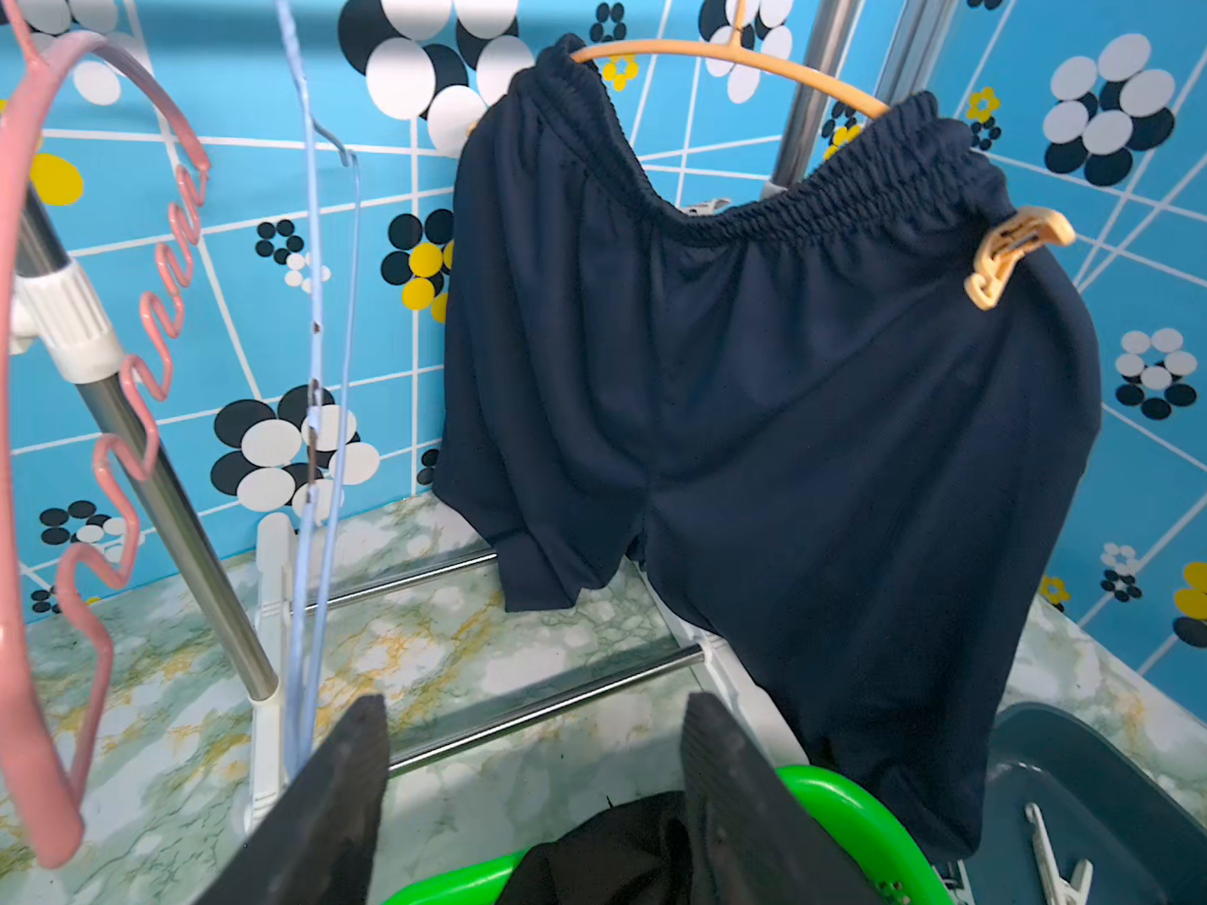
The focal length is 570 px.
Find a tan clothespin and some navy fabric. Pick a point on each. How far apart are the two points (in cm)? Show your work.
Tan clothespin: at (1035, 229), depth ≈ 23.0 cm
Navy fabric: at (742, 395), depth ≈ 34.9 cm
Difference in the image plane ≈ 9.5 cm
Depth difference = 34.9 - 23.0 = 11.9 cm
Straight-line distance = √(difference in the image plane² + depth difference²) = √(9.5² + 11.9²) = 15.2 cm
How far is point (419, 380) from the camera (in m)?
0.628
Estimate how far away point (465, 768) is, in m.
0.486
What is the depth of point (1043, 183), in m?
0.587
